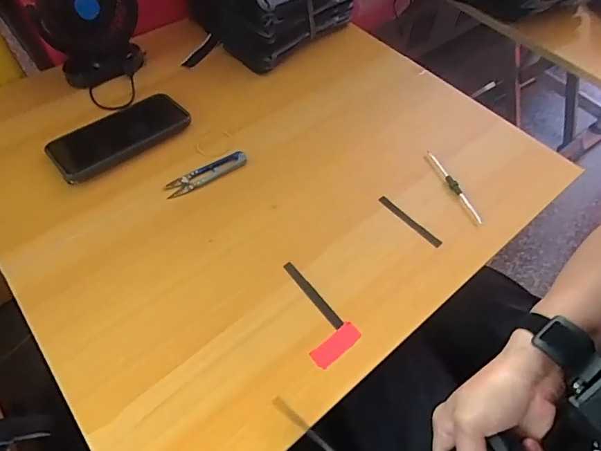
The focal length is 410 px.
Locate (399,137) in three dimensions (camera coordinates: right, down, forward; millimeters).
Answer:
(131, -117, 543)

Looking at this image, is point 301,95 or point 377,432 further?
point 301,95

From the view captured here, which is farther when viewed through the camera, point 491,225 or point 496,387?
point 491,225

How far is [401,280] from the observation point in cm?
41.9

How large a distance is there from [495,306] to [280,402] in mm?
259

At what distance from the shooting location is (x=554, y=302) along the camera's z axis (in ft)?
1.168

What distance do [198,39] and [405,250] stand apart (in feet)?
1.587

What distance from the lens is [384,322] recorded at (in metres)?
0.391

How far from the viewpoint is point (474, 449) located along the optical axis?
31.7 cm

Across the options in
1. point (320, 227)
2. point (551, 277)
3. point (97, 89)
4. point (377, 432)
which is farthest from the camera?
point (551, 277)

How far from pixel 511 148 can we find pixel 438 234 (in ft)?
0.611

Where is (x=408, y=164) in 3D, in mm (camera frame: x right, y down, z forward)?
(136, -77, 511)

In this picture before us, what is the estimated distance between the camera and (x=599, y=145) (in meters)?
1.307

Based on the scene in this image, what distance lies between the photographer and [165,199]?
0.465 m

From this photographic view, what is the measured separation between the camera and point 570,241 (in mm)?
1110

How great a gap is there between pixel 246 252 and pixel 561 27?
79.6 centimetres

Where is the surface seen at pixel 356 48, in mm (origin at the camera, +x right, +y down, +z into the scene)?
(86, -274, 633)

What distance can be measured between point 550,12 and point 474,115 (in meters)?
0.384

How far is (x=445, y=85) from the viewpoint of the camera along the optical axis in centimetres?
58.8

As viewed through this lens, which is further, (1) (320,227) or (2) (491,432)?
(1) (320,227)

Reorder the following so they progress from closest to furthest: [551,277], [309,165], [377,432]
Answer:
[377,432]
[309,165]
[551,277]

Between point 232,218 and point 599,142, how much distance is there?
1364 mm

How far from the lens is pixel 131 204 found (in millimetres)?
461
